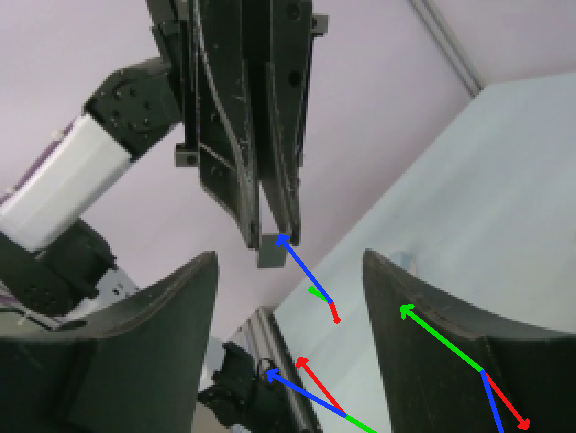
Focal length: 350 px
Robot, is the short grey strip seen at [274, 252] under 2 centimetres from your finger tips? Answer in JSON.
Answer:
{"result": true}
